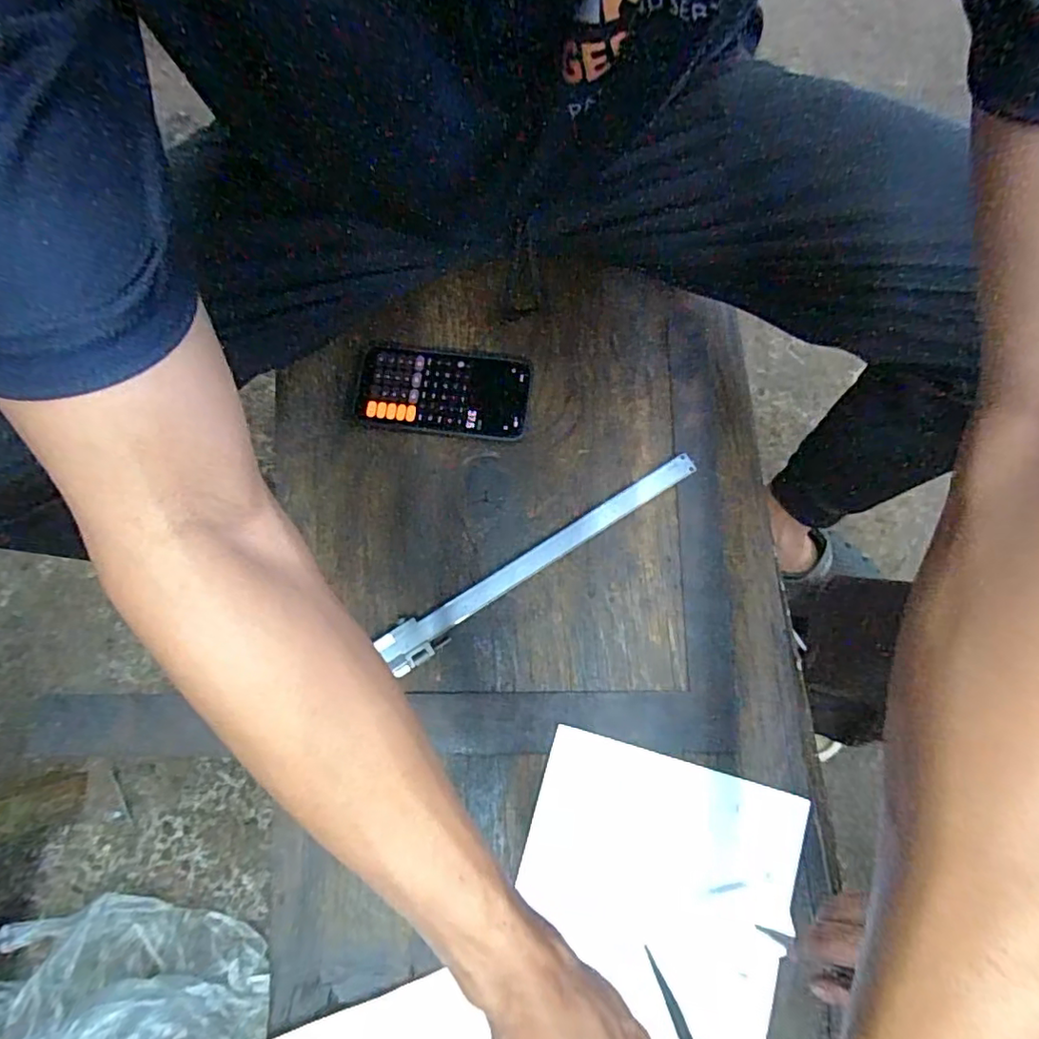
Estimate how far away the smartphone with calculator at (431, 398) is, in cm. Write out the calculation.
Opposite edges: (357, 382), (529, 400)
Actual size ≈ 16.4 cm
Apparent size = √((529 − 357)² + (400 − 382)²) = 173 px
Focal length ≈ 580 px
Distance = focal length × actual size ÷ apparent size = 580 × 16.4 ÷ 173 = 55.0 cm
